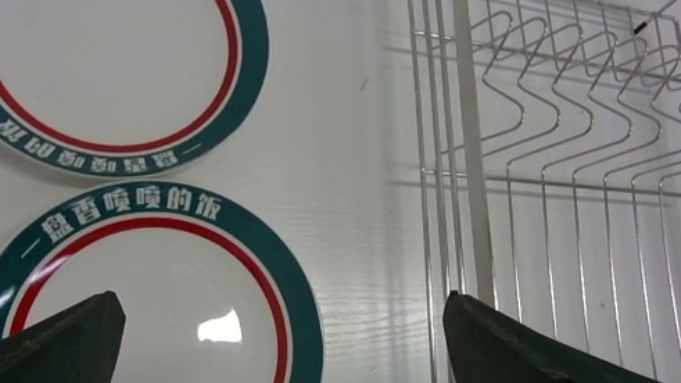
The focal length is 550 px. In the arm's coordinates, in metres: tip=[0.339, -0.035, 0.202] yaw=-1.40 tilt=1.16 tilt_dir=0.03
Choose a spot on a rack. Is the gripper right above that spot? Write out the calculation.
Rack: pixel (581, 182)
Going straight down, the gripper lands at: (199, 352)
Gap right in the image ≈ 0.305 m
Gap up in the image ≈ 0.139 m
Image right, in the arm's axes = (cos(yaw), sin(yaw)) = (cos(-1.40), sin(-1.40)) = (0.170, -0.985)
Image up, in the arm's axes = (-sin(yaw), cos(yaw)) = (0.985, 0.170)
Move = gap right · image right + gap up · image up = 0.305 · (0.170, -0.985) + 0.139 · (0.985, 0.170) = (0.189, -0.277) m
Target = tip + move = (0.339, -0.035) + (0.189, -0.277) = (0.528, -0.312) m
Distance to move = √(0.189² + (-0.277)²) = 0.335 m
Lined up (within 0.02 m)? 0.335 ≥ 0.02, so no
